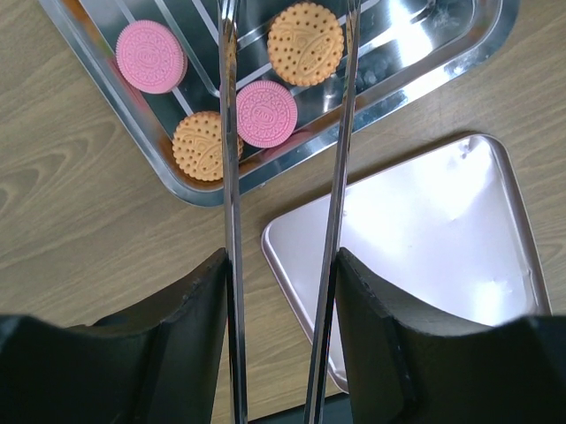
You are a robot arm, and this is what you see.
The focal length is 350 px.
Query: With 12 o'clock as straight ahead, which is closer to the direction of the tray seen at 437,223 for a viewer in front of the camera looking back at it: 3 o'clock or 9 o'clock?
Result: 9 o'clock
Query: If the tray seen at 437,223 were knocked straight sideways toward the closer of the photo's left and right edges, which edge would it head for, right or left?
Result: right
